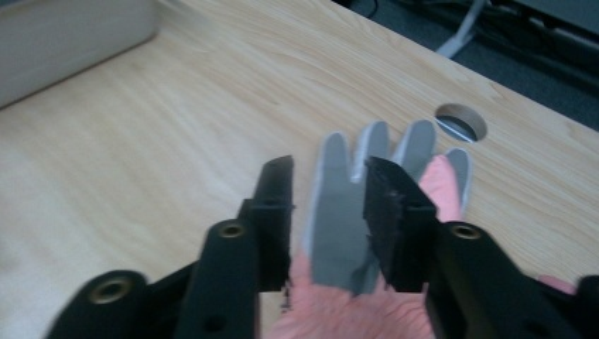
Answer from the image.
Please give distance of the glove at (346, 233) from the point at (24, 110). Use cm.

That's roughly 28.4cm.

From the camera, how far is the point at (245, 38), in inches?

It's roughly 13.3in from the lens.

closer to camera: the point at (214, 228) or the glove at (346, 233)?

It looks like the point at (214, 228) is nearer.

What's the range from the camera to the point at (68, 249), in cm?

Around 19.7cm.

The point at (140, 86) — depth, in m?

The depth is 0.284m.

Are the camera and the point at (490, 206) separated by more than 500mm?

no

